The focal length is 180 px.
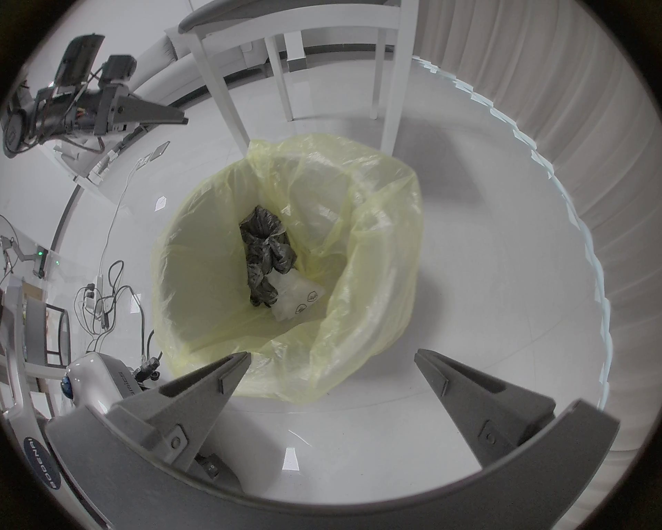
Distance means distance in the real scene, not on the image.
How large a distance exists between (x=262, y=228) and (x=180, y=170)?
0.74 metres

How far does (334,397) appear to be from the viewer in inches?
11.62

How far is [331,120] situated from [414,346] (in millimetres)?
781

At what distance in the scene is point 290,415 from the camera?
28.6 cm

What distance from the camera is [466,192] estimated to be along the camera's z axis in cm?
42.6

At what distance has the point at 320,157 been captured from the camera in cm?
15.0

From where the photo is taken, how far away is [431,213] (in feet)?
1.34

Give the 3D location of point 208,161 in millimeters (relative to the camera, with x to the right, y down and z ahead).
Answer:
(-482, -414, 561)

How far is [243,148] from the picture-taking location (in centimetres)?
35.7

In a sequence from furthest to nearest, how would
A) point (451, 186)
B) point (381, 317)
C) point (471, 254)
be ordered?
point (451, 186) → point (471, 254) → point (381, 317)

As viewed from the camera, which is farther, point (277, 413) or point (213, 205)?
point (277, 413)

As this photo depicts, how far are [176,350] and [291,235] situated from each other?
0.19 meters

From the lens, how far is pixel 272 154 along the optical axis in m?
0.16

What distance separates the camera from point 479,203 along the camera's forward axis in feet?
1.35

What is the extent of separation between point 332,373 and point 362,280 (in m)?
0.06

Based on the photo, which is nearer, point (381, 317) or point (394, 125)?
point (381, 317)

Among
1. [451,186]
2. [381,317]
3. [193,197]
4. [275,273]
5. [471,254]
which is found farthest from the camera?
[451,186]

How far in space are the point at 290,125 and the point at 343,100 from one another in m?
0.30

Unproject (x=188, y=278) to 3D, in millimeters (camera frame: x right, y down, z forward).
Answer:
(-147, 12, 156)

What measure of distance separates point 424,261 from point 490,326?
22.1cm

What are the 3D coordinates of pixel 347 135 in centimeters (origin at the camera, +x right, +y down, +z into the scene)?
(5.9, -44.9, 53.1)

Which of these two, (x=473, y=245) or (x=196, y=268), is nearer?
(x=196, y=268)

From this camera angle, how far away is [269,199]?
203 millimetres
